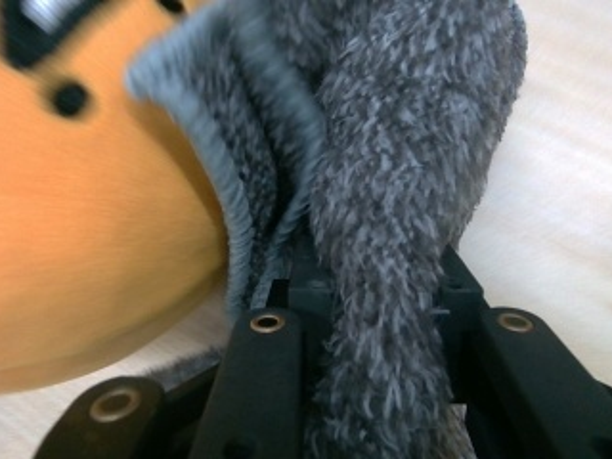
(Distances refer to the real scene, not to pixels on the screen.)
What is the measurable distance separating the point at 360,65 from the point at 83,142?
51mm

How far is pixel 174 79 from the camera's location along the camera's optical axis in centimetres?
7.3

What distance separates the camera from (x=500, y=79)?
0.076m

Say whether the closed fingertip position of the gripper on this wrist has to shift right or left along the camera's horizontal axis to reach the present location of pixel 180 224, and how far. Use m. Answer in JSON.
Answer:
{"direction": "left", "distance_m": 0.043}

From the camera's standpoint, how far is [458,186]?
0.071 m

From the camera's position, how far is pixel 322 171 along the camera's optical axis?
0.264 feet

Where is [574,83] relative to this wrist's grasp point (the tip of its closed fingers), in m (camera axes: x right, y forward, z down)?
(0.087, 0.040, -0.062)

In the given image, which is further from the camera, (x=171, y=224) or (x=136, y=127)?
(x=171, y=224)

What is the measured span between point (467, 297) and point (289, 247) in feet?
0.127

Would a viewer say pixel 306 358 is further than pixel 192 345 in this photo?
No

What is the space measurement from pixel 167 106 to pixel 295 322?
0.145 ft

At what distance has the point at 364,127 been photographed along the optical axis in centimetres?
7.5

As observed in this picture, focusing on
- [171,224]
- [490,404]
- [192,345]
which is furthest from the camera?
[192,345]

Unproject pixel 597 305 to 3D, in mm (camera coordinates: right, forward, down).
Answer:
(97, 131, 25)

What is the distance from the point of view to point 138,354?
4.80 inches

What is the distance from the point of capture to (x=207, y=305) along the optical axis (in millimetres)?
127

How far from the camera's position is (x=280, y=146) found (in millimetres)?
90

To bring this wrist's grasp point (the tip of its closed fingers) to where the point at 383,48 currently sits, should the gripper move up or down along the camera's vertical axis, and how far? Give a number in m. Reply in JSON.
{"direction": "up", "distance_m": 0.040}

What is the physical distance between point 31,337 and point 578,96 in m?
0.182

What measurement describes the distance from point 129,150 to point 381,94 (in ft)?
0.150

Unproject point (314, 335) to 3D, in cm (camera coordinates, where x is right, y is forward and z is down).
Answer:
(0.2, 7.6, 1.9)

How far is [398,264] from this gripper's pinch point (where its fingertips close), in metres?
0.044

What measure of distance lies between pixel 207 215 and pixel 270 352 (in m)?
0.033

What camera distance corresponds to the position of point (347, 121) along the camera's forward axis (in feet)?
0.255

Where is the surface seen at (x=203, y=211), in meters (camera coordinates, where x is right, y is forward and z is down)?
(-0.020, 0.084, -0.004)

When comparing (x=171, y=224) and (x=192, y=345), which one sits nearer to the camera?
(x=171, y=224)

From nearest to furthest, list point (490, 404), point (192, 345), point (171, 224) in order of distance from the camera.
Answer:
point (490, 404) → point (171, 224) → point (192, 345)
